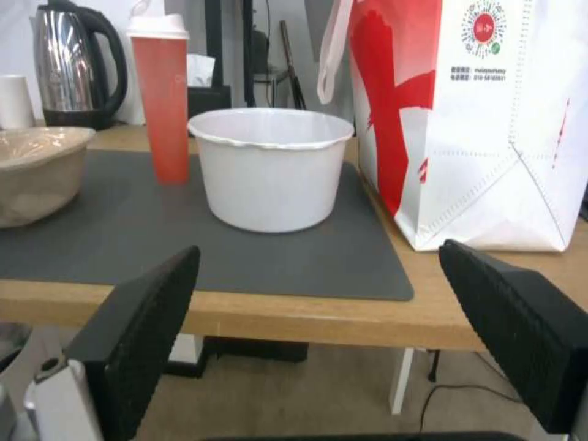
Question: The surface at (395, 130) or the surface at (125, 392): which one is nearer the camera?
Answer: the surface at (125, 392)

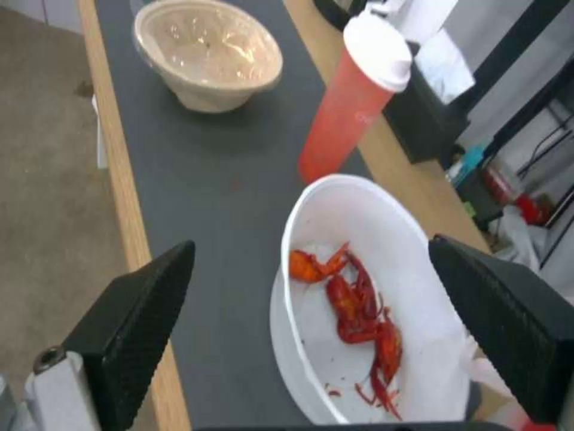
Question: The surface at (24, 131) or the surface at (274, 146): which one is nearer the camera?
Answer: the surface at (274, 146)

